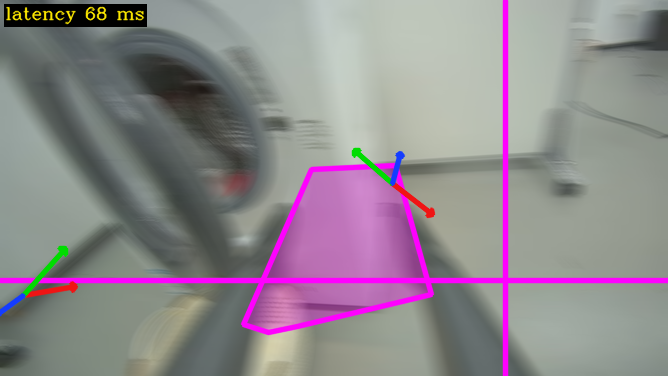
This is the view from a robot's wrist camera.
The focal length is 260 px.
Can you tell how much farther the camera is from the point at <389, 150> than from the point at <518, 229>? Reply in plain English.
Around 0.262 m deeper.

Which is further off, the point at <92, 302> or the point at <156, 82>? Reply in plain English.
Farther: the point at <92, 302>

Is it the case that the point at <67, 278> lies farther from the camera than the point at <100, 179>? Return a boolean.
true

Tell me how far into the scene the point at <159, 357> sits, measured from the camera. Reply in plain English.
I'd estimate 0.481 m.

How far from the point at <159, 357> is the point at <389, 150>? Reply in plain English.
Around 0.911 m.

